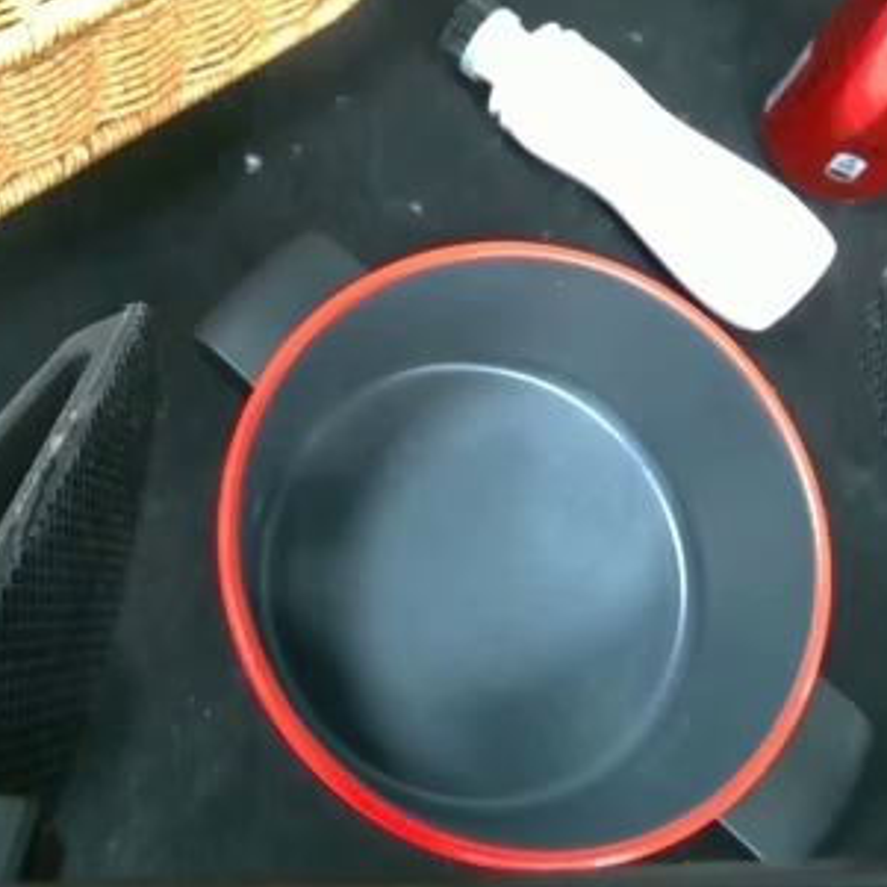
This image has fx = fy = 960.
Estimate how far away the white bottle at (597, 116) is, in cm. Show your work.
Physical size ~ 14.8 cm
Edge pixels: (469, 3), (800, 295)
Apparent size = sqrt((800 - 469)**2 + (295 - 3)**2) = 441 px
Depth = focal length * physical size / apparent size = 960 * 14.8 / 441 = 32.2 cm
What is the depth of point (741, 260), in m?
0.305
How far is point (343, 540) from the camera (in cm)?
27.9
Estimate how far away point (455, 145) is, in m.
0.337
